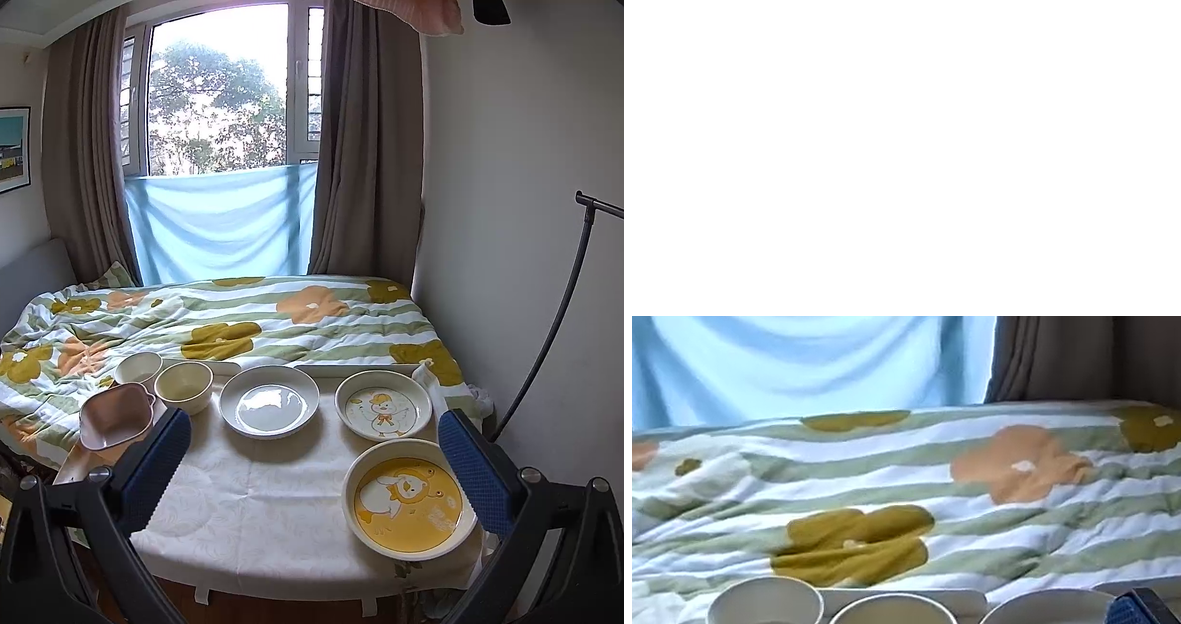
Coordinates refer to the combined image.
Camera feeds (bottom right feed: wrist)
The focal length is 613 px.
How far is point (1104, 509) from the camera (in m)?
1.074
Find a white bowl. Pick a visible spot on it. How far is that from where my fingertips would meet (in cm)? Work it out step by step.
Where the fingertips would meet: pixel (849, 580), depth: about 13.1 cm
White bowl: pixel (764, 616), depth: about 58.3 cm
Forward = object depth - fingertip depth = 58.3 - 13.1 = 45.2 cm
Right of the fingertips: about -8.5 cm
Down from the fingertips: about 16.0 cm
Total distance = sqrt(forward^2 + right^2 + down^2) = sqrt(45.2^2 + (-8.5)^2 + 16.0^2) = 48.7 cm
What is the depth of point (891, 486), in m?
1.214
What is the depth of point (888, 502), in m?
1.158
